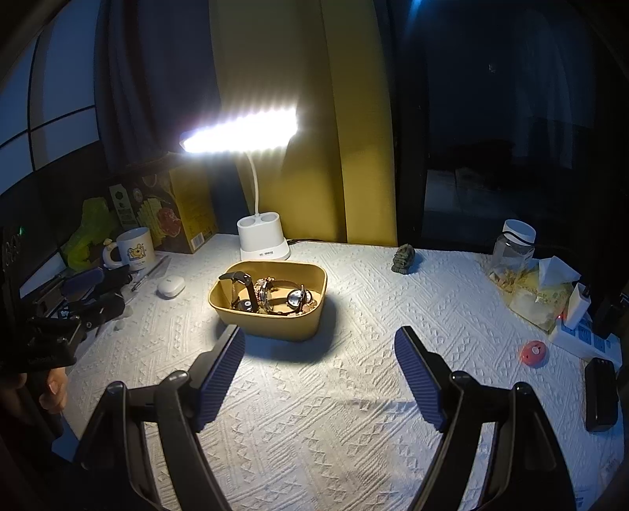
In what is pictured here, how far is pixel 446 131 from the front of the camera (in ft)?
1.164

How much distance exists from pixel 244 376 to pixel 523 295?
42.5 cm

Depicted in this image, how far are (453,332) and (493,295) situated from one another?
12.8cm

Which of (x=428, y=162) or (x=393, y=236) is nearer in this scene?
(x=428, y=162)

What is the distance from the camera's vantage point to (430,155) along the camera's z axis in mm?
396

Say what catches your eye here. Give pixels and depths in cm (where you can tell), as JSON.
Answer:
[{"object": "tissue pack", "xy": [538, 291]}, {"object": "glass jar", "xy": [511, 247]}, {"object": "small figurine", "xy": [405, 257], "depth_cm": 40.0}]

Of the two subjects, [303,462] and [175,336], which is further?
[175,336]

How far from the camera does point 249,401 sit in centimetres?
24.1

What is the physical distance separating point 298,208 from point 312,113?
20.5 cm

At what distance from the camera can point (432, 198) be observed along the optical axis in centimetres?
44.9

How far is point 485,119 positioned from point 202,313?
24.83 inches

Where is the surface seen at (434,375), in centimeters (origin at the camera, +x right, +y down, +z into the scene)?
(3.9, 3.8, 6.8)

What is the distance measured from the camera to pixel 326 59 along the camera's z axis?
12.29 inches

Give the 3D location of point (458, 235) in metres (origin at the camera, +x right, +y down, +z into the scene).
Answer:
(0.308, -0.060, 0.463)

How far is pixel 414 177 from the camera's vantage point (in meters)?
0.429

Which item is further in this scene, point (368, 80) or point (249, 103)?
point (249, 103)

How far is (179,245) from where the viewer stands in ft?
1.714

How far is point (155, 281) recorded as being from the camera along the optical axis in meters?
0.446
